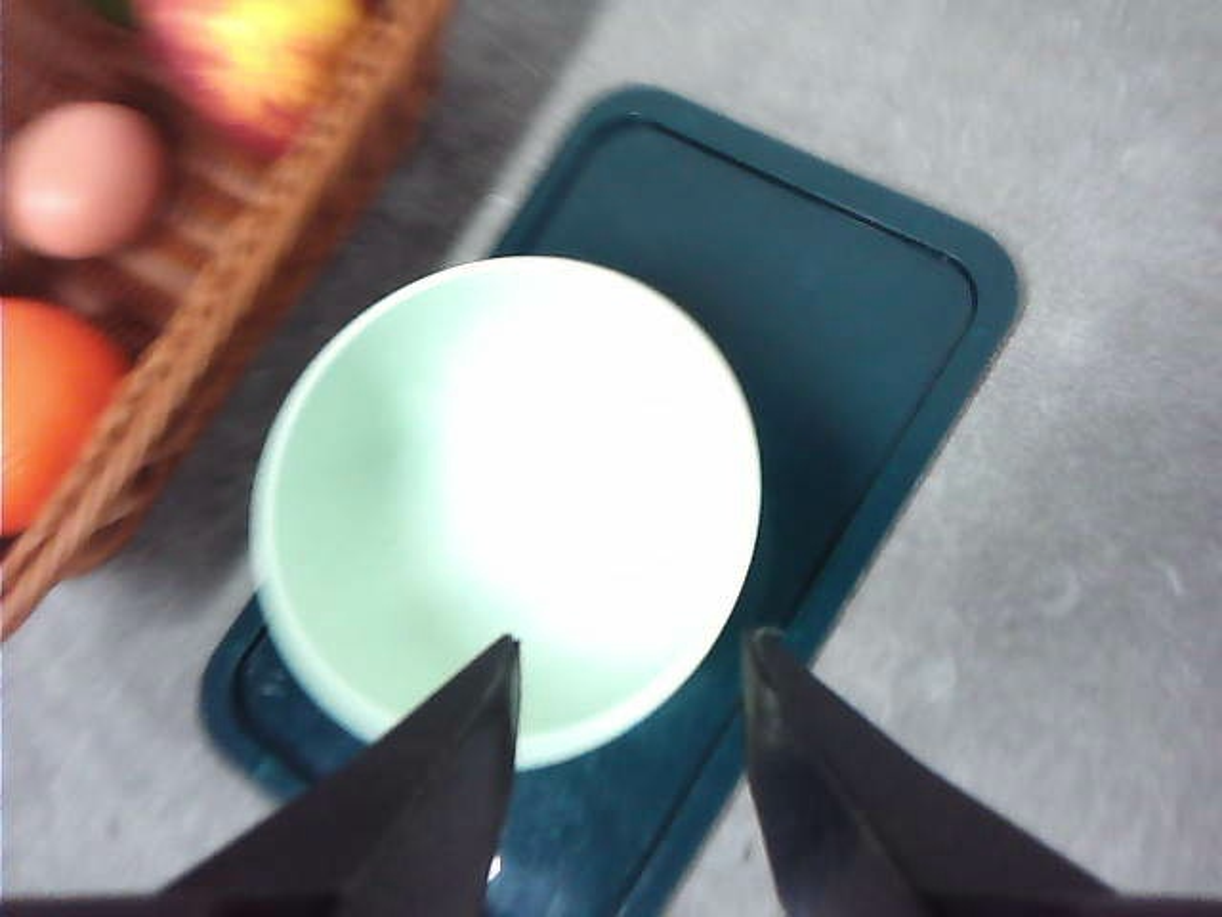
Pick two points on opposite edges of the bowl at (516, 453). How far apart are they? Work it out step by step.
True size ≈ 13.3 cm
Edge pixels: (260, 463), (753, 549)
Apparent size = sqrt((753 - 260)^2 + (549 - 463)^2) = 500 px
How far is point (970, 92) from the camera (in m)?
0.29
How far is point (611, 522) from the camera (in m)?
0.27
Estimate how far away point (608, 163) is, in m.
0.31
